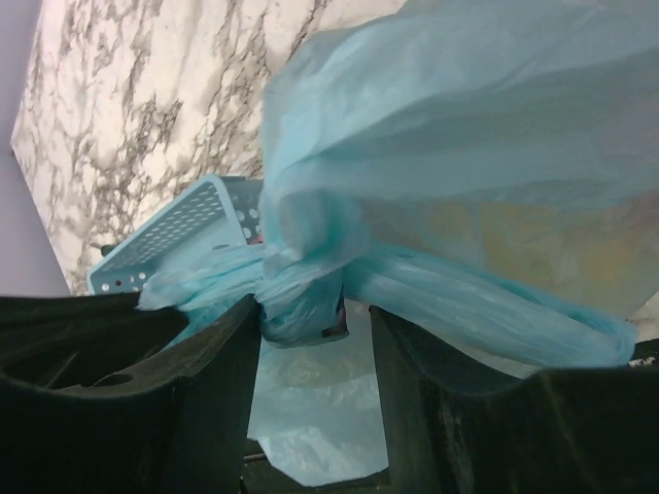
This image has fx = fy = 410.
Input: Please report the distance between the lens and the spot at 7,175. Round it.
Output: around 86 cm
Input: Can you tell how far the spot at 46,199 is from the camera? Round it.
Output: around 77 cm
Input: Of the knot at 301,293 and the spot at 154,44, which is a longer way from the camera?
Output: the spot at 154,44
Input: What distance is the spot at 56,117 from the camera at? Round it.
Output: around 67 cm
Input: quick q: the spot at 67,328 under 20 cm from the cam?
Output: yes
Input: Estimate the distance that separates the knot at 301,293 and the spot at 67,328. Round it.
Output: around 8 cm
